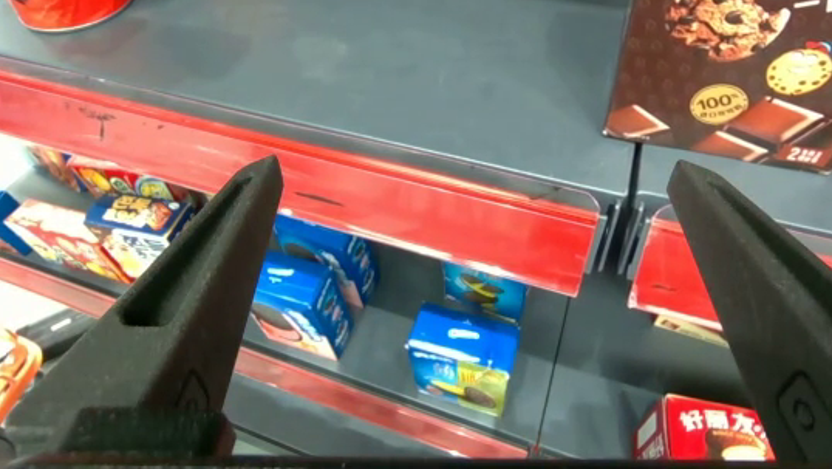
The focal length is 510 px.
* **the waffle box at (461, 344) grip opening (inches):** 3.7
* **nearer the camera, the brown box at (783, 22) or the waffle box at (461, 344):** brown box
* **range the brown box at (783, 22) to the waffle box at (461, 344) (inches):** 14.2
